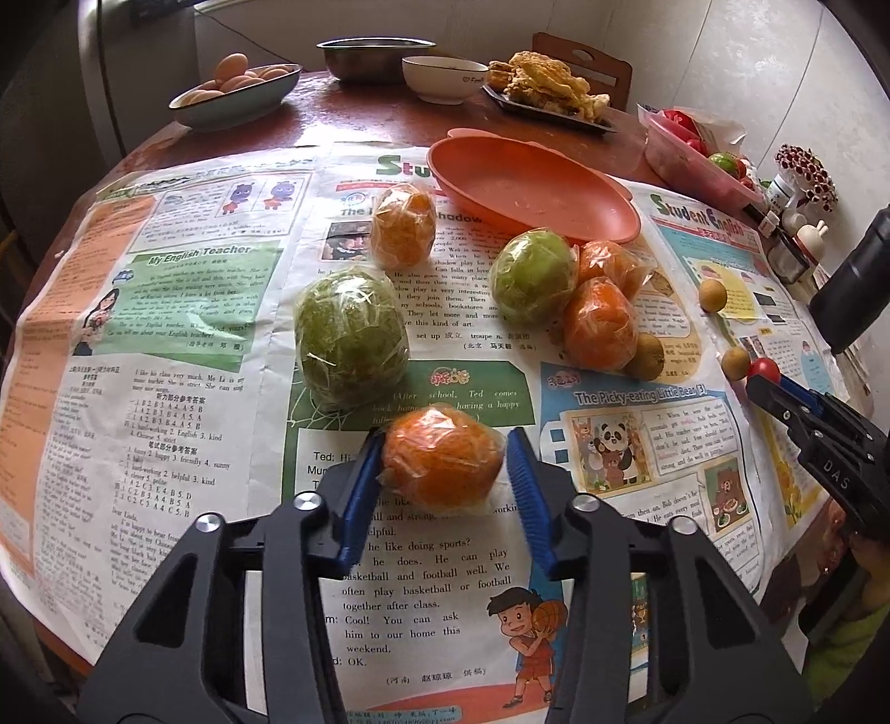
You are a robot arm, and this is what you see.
The white bowl located at (445, 78) lies at roughly 312 millimetres from the camera.
Seen from the camera, the plastic-wrapped orange located at (443, 460) lies at a depth of 95 millimetres.
The physical width of the plastic-wrapped orange located at (443, 460) comes out to 37 millimetres.
The direct distance between the plastic-wrapped orange located at (443, 460) and the empty orange plate located at (529, 187) works out to 232 millimetres.
